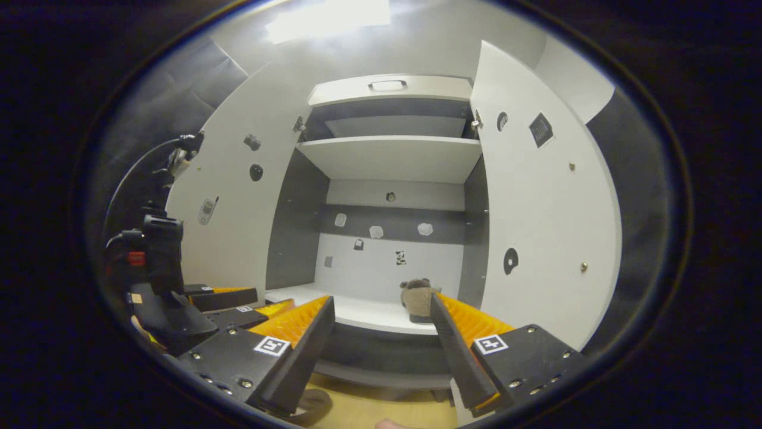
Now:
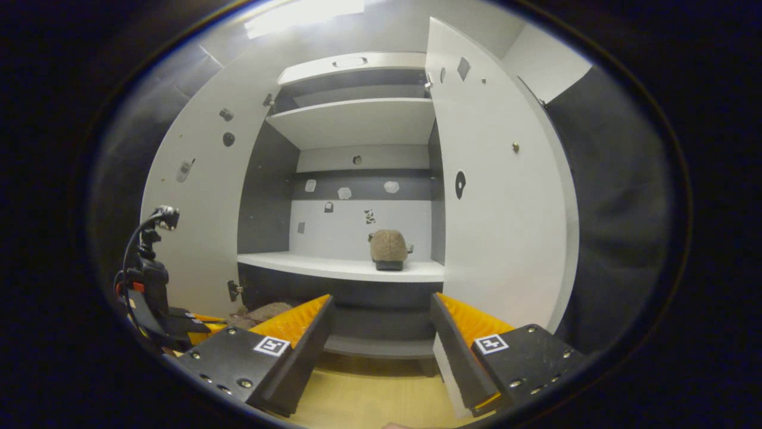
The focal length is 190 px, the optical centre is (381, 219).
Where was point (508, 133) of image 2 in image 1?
[578, 249]
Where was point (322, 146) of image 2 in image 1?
[354, 178]
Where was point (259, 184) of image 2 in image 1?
[287, 219]
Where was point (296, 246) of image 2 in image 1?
[322, 280]
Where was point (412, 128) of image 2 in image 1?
[451, 167]
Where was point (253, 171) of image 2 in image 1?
[282, 206]
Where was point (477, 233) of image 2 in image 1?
[517, 316]
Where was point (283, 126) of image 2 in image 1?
[314, 154]
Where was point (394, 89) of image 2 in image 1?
[434, 121]
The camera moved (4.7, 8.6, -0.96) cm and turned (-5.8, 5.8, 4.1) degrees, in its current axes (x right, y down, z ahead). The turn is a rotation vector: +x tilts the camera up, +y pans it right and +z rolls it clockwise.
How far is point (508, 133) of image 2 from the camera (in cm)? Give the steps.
Same point in image 1: (578, 249)
Lens distortion: too large to triangulate
Estimated depth ≈ 11.5 cm
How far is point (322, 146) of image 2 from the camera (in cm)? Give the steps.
Same point in image 1: (354, 178)
Lens distortion: too large to triangulate
Estimated depth ≈ 65.9 cm
